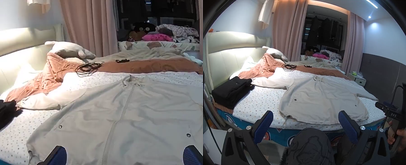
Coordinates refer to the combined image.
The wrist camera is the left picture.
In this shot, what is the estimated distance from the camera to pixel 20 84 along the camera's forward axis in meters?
1.181

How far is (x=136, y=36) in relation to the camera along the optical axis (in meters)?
2.134

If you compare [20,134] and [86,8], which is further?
[86,8]

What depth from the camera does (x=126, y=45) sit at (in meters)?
1.872

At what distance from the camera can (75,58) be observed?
1460mm

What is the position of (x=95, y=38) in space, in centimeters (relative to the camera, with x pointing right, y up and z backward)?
(-9.7, 62.3, -191.6)

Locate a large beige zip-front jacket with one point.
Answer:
(129, 119)

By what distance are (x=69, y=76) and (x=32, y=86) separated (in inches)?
13.69

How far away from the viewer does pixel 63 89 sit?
101.0 cm

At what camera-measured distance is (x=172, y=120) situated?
1.402 ft

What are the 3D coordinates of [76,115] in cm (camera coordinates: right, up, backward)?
(-11.0, -13.8, -58.6)

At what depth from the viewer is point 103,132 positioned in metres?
0.416

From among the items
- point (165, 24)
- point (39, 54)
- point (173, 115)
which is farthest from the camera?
point (165, 24)

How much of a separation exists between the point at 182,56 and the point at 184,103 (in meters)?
0.948

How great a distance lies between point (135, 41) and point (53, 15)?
139.3 cm

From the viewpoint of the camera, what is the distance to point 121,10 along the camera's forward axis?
2574mm

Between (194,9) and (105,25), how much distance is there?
1902 mm

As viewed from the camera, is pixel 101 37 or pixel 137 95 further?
pixel 101 37
